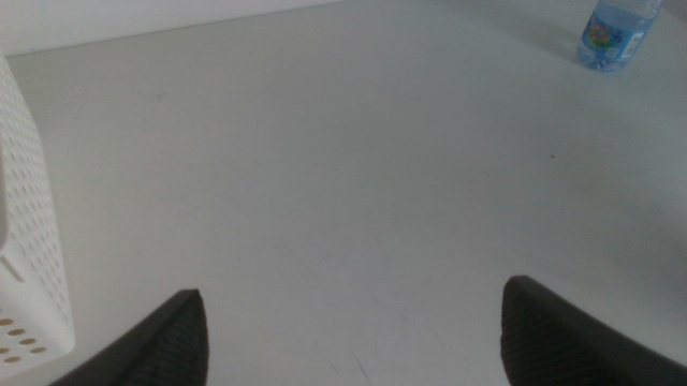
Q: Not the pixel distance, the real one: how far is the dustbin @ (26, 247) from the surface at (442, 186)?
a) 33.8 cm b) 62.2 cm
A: a
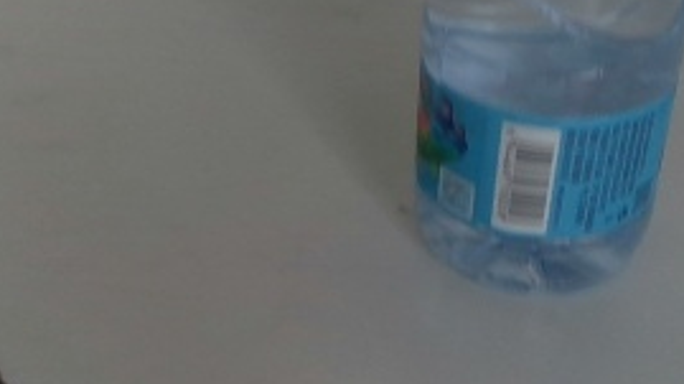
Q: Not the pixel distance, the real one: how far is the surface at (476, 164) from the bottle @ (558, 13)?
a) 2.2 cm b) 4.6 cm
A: b
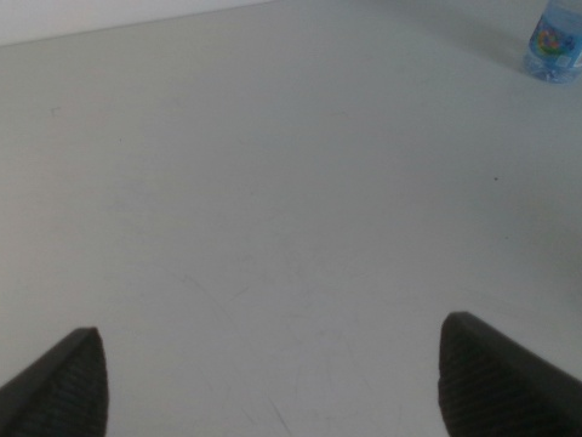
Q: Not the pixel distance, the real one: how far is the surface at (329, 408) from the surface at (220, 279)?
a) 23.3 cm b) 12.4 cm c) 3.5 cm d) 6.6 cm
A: b
